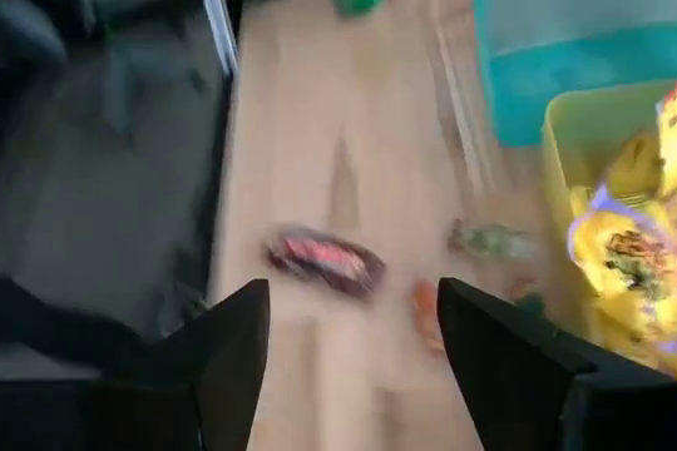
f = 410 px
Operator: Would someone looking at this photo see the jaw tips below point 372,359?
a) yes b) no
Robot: b
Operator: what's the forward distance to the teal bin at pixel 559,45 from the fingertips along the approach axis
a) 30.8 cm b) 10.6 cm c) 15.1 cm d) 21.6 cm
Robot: a
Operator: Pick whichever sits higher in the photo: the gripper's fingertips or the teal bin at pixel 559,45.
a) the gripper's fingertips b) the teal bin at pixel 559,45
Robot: b
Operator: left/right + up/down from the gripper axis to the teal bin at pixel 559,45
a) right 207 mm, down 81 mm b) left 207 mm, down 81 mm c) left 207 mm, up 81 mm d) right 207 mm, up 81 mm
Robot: d
